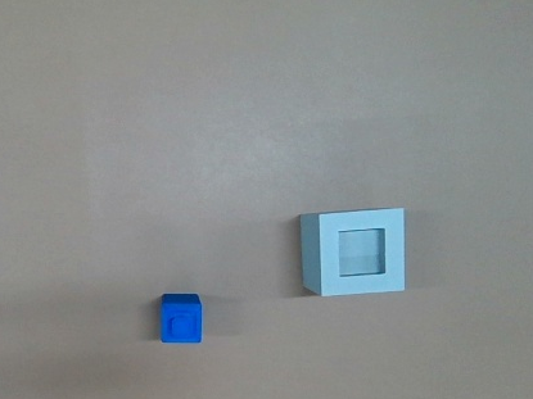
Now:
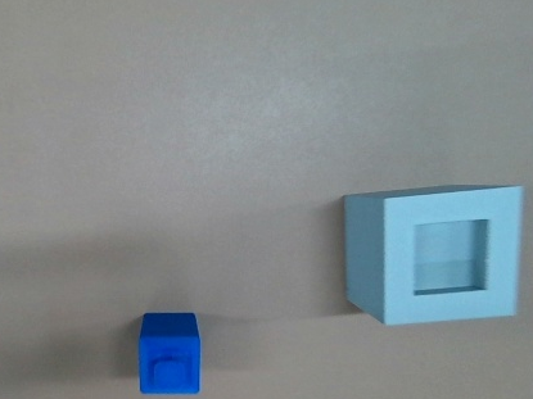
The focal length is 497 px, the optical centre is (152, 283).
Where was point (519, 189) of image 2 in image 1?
[402, 209]
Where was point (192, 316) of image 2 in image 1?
[196, 295]
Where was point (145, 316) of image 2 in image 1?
[164, 295]
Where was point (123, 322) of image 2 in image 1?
[149, 300]
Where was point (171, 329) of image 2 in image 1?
[182, 299]
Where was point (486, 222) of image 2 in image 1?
[383, 230]
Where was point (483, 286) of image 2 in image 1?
[384, 271]
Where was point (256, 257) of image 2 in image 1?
[240, 255]
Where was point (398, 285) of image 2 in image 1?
[330, 270]
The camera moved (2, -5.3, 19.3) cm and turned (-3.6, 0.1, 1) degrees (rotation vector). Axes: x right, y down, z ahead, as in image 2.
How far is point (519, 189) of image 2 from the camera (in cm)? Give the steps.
Same point in image 1: (402, 209)
Lens distortion: too large to triangulate
Depth by eye ≈ 32.6 cm
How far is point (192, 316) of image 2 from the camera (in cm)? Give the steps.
Same point in image 1: (196, 295)
Lens distortion: small
Without the rotation = (196, 295) rotated by (3.6, -0.1, -1) degrees = (195, 263)
Disparity in y = 263 - 316 = -53 px
Pixels from centre = 263 - 283 = -20 px
Depth = (focal length × move down - pixels from centre × move ahead) / disparity = (497 × (-5.3) - (-20) × 19.3) / (-53) = (-2634.1 - (-386)) / (-53) = -2248.1 / (-53) = 42.4 cm
